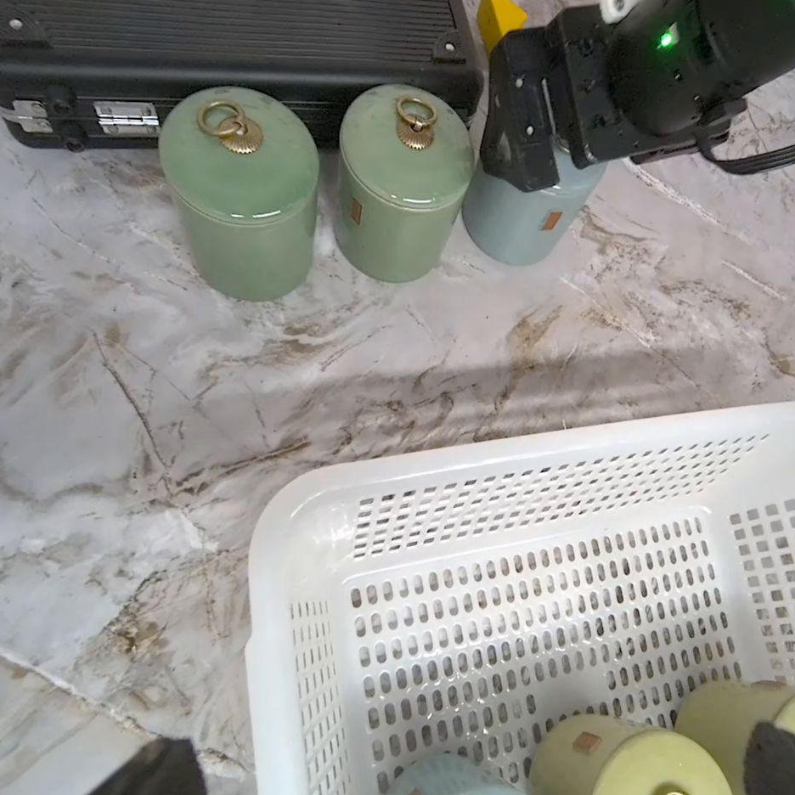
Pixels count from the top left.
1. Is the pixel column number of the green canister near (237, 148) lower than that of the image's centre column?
yes
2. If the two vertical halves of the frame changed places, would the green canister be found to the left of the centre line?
no
